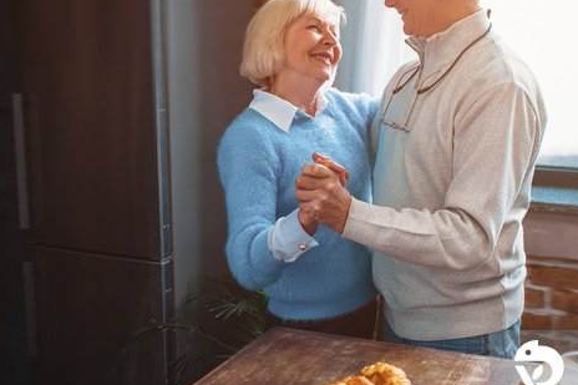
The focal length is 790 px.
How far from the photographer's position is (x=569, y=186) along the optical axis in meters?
2.69

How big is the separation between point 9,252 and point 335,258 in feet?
5.49

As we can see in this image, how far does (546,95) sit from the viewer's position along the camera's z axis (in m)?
2.66

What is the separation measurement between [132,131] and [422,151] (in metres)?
1.10

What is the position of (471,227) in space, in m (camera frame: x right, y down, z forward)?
(0.33, 0.06, 1.45)

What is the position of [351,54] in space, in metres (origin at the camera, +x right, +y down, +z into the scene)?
(0.20, -0.45, 2.56)

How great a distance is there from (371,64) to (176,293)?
0.96 meters

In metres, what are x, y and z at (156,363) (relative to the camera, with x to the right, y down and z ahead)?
(-0.41, 0.53, 2.46)

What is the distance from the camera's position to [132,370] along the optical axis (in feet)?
8.23

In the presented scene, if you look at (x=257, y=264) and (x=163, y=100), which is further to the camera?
(x=163, y=100)

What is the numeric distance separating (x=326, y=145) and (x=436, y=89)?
1.16ft

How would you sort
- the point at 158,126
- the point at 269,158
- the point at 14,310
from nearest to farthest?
the point at 269,158
the point at 158,126
the point at 14,310

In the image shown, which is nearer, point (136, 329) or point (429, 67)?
point (429, 67)

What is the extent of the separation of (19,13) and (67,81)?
0.29 m

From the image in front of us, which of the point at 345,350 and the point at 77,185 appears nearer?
the point at 345,350

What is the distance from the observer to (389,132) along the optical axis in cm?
169

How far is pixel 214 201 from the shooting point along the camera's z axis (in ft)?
8.57

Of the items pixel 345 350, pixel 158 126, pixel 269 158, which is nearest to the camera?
pixel 345 350

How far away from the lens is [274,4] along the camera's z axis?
1.92m

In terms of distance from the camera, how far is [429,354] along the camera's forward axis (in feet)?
4.79

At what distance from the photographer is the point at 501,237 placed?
1.59m

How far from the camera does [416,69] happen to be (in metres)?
1.74

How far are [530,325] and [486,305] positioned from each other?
3.42 feet
